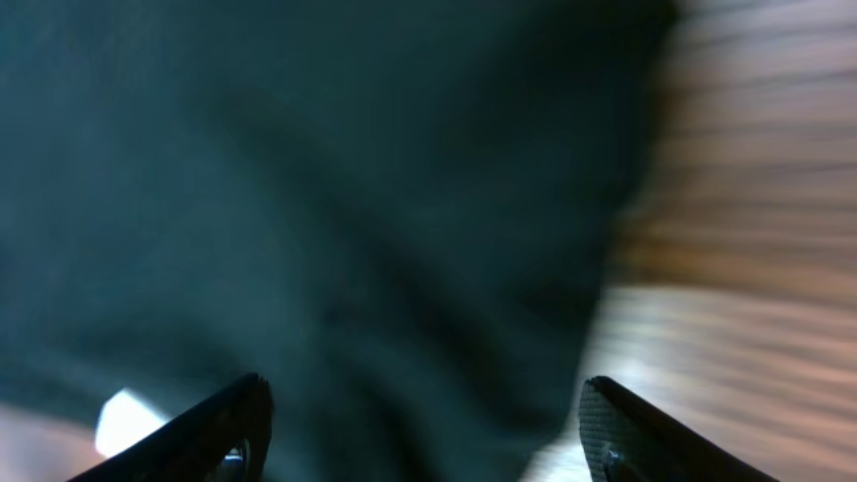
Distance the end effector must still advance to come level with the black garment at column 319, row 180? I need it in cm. 6.5
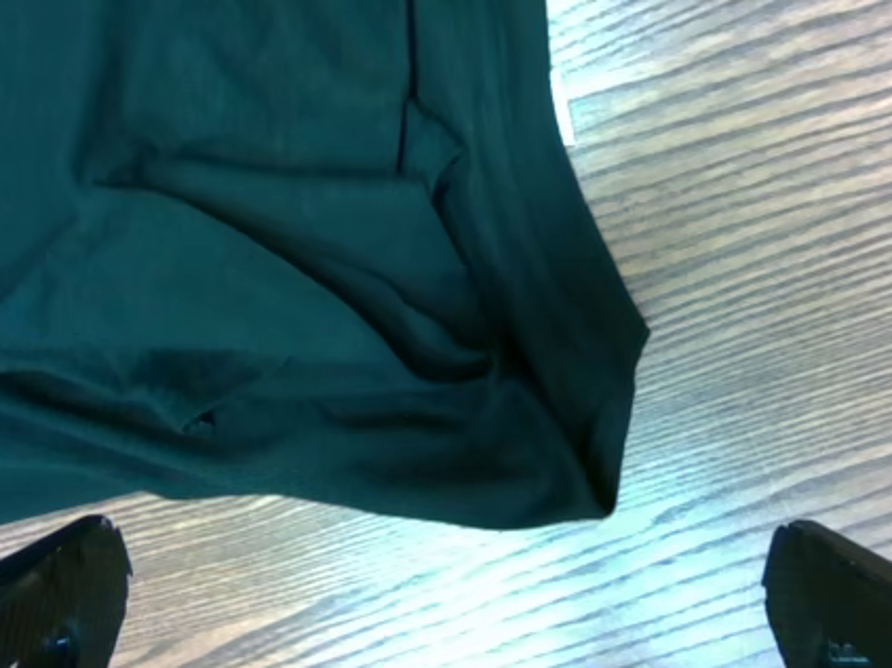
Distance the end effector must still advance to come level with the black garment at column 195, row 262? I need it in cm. 17.1
